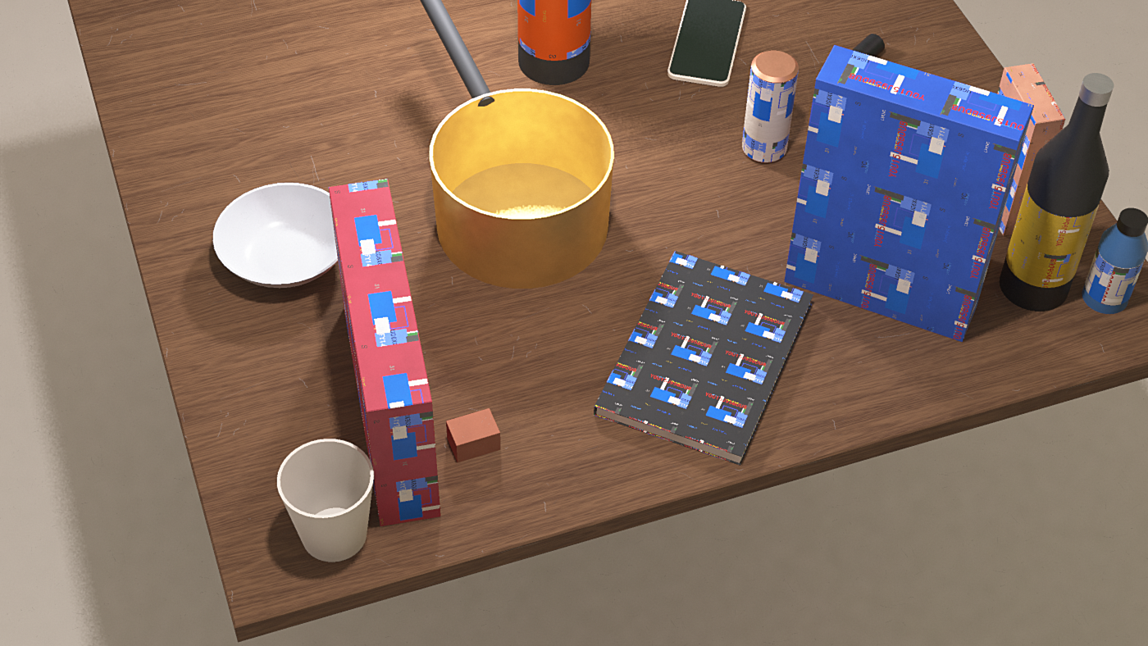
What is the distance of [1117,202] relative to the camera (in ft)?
10.28

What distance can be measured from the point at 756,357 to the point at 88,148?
168.8 cm

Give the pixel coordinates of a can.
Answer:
[769, 106]

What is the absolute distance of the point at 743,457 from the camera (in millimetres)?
1840

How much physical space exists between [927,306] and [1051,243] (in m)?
0.14

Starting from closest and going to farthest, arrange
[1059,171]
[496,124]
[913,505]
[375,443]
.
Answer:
1. [375,443]
2. [1059,171]
3. [496,124]
4. [913,505]

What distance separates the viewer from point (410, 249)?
2018mm

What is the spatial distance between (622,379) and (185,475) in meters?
1.08

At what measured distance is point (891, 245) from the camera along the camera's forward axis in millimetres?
1883

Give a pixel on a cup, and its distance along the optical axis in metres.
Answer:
(328,491), 1.772 metres

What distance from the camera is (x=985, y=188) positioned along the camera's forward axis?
1.77 metres

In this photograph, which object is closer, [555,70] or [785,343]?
[785,343]

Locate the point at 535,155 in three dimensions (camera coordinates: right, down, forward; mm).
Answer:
(-44, -194, 2091)

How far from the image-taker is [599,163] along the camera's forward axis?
6.658 feet

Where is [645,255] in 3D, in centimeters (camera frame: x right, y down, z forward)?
(8.0, -7.6, 201.7)

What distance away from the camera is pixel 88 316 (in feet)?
9.62

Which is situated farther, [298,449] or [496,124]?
[496,124]

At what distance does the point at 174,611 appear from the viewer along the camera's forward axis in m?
2.58

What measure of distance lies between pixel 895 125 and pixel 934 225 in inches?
5.18
